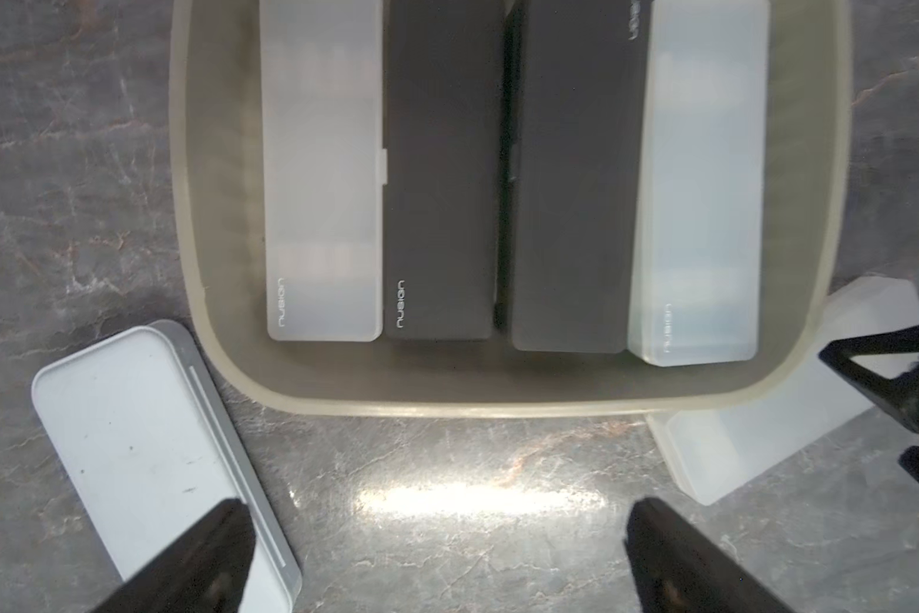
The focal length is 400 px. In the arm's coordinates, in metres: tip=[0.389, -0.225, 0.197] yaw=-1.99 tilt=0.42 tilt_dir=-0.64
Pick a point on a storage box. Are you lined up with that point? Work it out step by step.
Storage box: at (383, 377)
Where the gripper would land: (410, 371)
Gap right in the picture ≈ -0.016 m
Gap up in the picture ≈ -0.003 m
Picture right, in the arm's axes = (cos(yaw), sin(yaw)) = (cos(-1.99), sin(-1.99)) = (-0.407, -0.913)
Picture up, in the arm's axes = (-sin(yaw), cos(yaw)) = (0.913, -0.407)
Move = gap right × picture right + gap up × picture up = -0.016 × (-0.407, -0.913) + (-0.003) × (0.913, -0.407) = (0.004, 0.016) m
Target = tip + move = (0.389, -0.225) + (0.004, 0.016) = (0.393, -0.209) m
Distance to move = √(0.004² + 0.016²) = 0.016 m
Lined up (within 0.02 m)? 0.016 < 0.02, so yes
